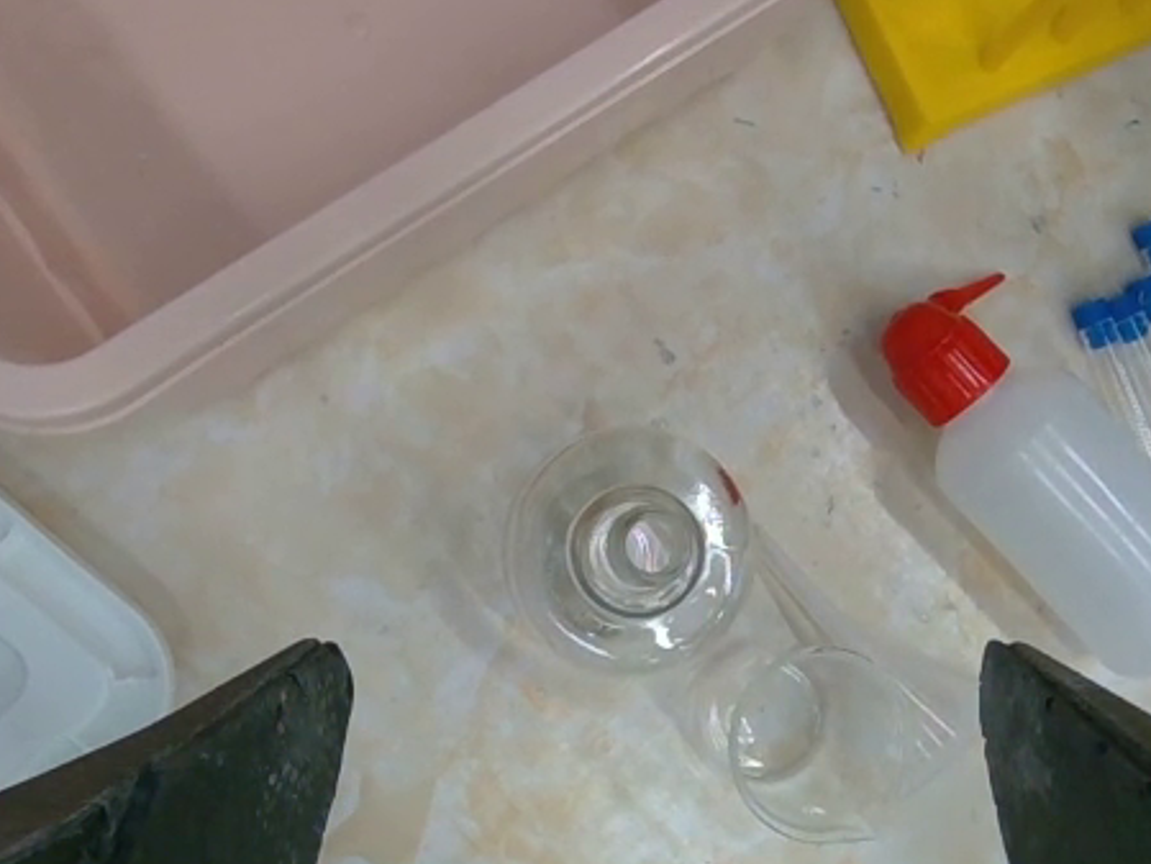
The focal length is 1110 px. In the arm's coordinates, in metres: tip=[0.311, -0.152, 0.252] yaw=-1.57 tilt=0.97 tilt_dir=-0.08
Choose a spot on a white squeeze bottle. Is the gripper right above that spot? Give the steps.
White squeeze bottle: at (1044, 475)
Spot straight below the gripper: (585, 650)
Error right in the picture ≈ 0.151 m
Error up in the picture ≈ 0.057 m
Picture right, in the arm's axes = (cos(yaw), sin(yaw)) = (cos(-1.57), sin(-1.57)) = (0.001, -1.000)
Picture up, in the arm's axes = (-sin(yaw), cos(yaw)) = (1.000, 0.001)
Move = error right · picture right + error up · picture up = 0.151 · (0.001, -1.000) + 0.057 · (1.000, 0.001) = (0.057, -0.151) m
New position = tip + move = (0.311, -0.152) + (0.057, -0.151) = (0.368, -0.303) m
Length of the move = √(0.057² + (-0.151)²) = 0.161 m
Lined up (within 0.02 m)? 0.161 ≥ 0.02, so no
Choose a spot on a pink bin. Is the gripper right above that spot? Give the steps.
Pink bin: at (132, 132)
Spot straight below the gripper: (585, 650)
Error right in the picture ≈ -0.151 m
Error up in the picture ≈ 0.170 m
Picture right, in the arm's axes = (cos(yaw), sin(yaw)) = (cos(-1.57), sin(-1.57)) = (0.001, -1.000)
Picture up, in the arm's axes = (-sin(yaw), cos(yaw)) = (1.000, 0.001)
Move = error right · picture right + error up · picture up = -0.151 · (0.001, -1.000) + 0.170 · (1.000, 0.001) = (0.170, 0.151) m
New position = tip + move = (0.311, -0.152) + (0.170, 0.151) = (0.481, -0.001) m
Length of the move = √(0.170² + 0.151²) = 0.227 m
Lined up (within 0.02 m)? 0.227 ≥ 0.02, so no
